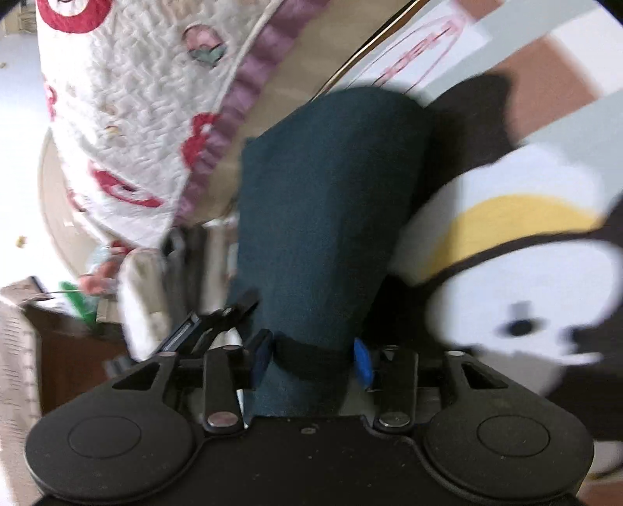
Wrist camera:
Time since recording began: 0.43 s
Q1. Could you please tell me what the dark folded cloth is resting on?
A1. It is resting on a surface printed with a large cartoon character.

Q2. Give the depth of pixel (157, 226) relative to the camera.
A2. From the lens, pixel (157, 226) is about 849 mm away.

Q3. Nearer to camera: the spot seen at (70, 331), or pixel (140, 156)?
A3. Measured from the camera, the closer of the spot seen at (70, 331) and pixel (140, 156) is pixel (140, 156).

Q4. Quick sanity check: pixel (158, 179) more than 270 mm out from the camera?
A4. Yes.

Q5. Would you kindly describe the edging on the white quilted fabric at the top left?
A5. A purplish-pink ruffled trim

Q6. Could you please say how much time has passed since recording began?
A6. 0.43 s

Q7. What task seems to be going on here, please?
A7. Handling a folded cloth item

Q8. quick check: pixel (366, 172) or pixel (155, 200) closer to cam?
A8. Of pixel (366, 172) and pixel (155, 200), the lower depth value goes to pixel (366, 172).

